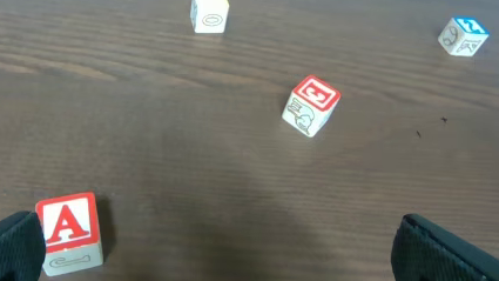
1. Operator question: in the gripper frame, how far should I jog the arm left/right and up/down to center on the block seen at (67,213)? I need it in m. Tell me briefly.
You'd move 0.077 m to the left and 0.070 m down.
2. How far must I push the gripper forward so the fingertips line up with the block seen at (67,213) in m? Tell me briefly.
Looks like 0.081 m.
